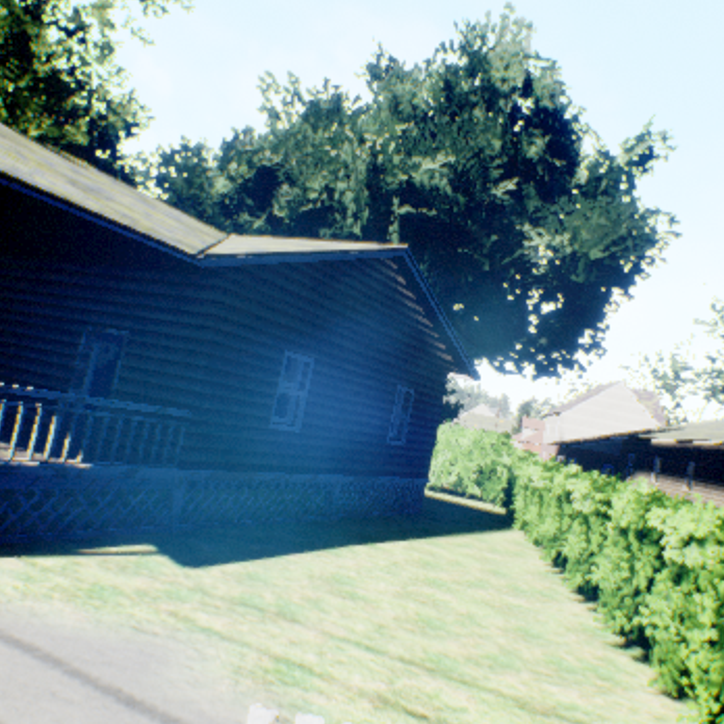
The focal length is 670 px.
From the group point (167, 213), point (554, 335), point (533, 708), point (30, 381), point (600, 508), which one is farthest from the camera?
point (554, 335)

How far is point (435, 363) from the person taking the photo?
64.5ft

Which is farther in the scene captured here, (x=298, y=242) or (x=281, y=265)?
(x=298, y=242)

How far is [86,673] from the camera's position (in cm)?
580

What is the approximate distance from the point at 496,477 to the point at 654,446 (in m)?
17.0

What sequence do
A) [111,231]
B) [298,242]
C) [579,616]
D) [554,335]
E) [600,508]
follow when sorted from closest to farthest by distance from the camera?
1. [111,231]
2. [579,616]
3. [600,508]
4. [298,242]
5. [554,335]

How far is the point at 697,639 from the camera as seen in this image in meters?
7.18

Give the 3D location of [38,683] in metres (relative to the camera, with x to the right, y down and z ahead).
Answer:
(-2.53, 2.54, 5.48)

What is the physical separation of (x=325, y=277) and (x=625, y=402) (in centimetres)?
5977

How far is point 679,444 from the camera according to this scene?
35.1 m

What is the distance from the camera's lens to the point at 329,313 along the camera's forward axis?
1471 cm

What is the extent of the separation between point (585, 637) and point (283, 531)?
6.29 meters

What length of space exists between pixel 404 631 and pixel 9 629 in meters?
4.36

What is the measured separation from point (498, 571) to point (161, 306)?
8.36m

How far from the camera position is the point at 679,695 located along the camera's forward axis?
7660 mm

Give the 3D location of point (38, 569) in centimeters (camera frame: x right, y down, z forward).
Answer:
(-387, 251, 840)

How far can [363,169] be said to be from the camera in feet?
114

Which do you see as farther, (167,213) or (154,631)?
(167,213)

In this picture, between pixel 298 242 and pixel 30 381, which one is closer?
pixel 30 381

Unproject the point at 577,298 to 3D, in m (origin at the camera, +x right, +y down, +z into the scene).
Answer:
(13.36, -3.92, 40.03)

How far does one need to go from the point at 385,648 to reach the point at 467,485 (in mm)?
21564

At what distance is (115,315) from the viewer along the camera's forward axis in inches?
516

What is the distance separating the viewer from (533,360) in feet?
140
